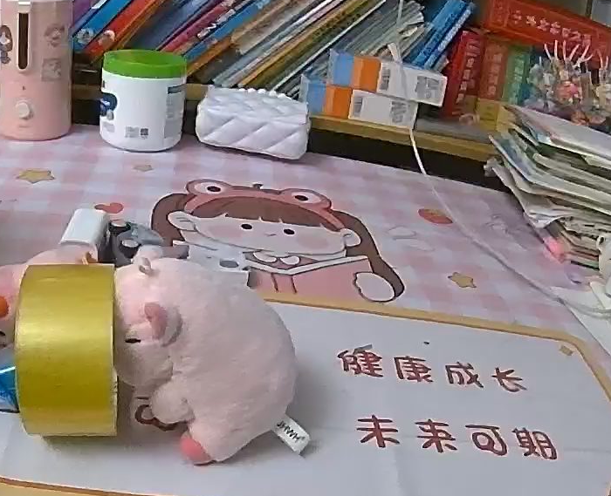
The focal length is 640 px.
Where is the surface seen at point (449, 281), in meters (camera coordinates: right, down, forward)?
(0.129, 0.027, 0.571)

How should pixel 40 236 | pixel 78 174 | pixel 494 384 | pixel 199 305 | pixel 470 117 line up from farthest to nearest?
pixel 470 117, pixel 78 174, pixel 40 236, pixel 494 384, pixel 199 305

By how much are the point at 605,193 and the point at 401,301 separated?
0.311 meters

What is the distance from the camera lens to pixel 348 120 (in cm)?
83.8

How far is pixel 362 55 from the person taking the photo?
2.762ft

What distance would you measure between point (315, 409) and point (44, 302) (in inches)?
6.91

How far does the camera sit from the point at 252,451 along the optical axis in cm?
33.3

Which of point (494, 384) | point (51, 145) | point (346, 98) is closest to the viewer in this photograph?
point (494, 384)

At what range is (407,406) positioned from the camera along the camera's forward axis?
39.8 cm

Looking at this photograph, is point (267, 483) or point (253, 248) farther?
point (253, 248)

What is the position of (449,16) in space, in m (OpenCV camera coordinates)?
(0.214, -0.322, 0.859)

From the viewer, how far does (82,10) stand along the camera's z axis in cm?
79.9

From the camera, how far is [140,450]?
0.314 meters

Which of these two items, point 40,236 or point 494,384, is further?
point 40,236

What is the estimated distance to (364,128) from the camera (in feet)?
2.742

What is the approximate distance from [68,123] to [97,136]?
0.130 ft

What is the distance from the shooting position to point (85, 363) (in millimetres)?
268

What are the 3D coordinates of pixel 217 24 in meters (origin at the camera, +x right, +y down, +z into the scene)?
(-0.103, -0.300, 0.832)

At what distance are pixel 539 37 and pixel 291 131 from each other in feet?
1.436

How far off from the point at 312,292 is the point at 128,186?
234 mm

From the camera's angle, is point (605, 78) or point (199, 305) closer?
point (199, 305)

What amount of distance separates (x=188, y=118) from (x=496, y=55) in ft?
1.546

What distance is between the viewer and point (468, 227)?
70.4 cm
